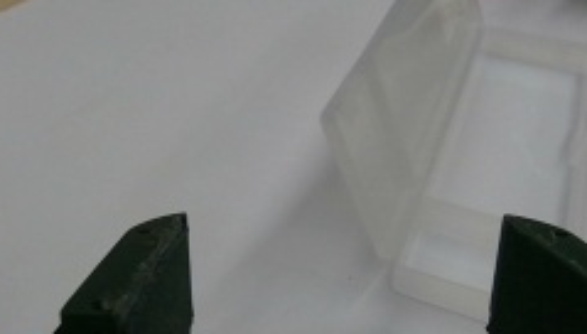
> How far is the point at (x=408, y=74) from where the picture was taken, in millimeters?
Approximately 242 millimeters
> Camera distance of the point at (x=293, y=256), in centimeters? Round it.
Approximately 25 centimeters
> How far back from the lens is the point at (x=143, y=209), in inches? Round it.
Approximately 11 inches
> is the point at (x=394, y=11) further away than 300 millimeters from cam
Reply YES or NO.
NO
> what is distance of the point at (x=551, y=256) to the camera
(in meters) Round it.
Approximately 0.08 meters
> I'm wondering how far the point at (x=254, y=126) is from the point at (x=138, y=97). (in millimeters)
Approximately 81 millimeters
